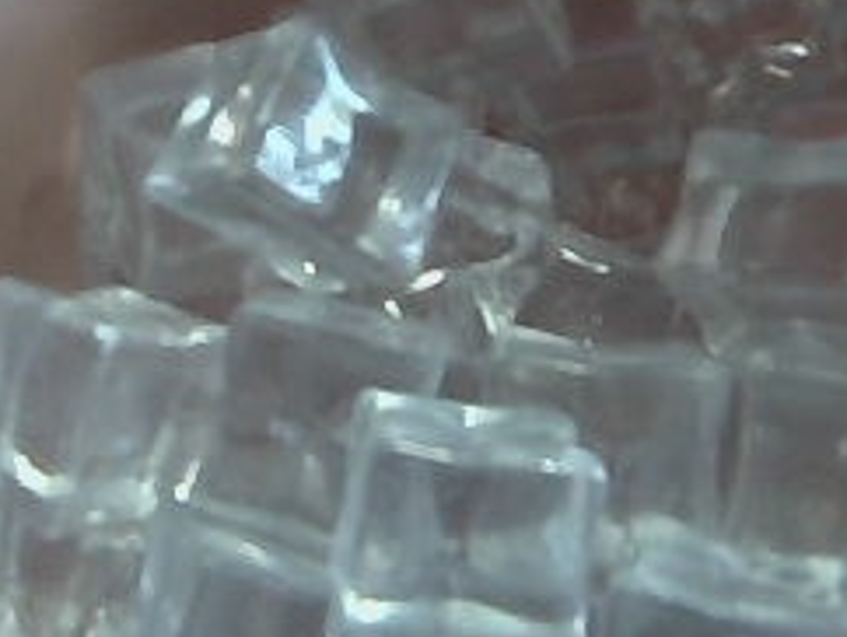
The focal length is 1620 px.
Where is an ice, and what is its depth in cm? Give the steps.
Location: (467, 530)
Edges: (339, 521), (589, 550)
Span in the image = √((589 - 339)² + (550 - 521)²) = 252 px
True span ≈ 2.5 cm
Depth = focal length · true span / span in the image = 1620 · 2.5 / 252 = 16.1 cm
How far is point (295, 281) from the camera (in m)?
0.175
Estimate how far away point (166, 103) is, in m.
0.180
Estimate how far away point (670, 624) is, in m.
0.160
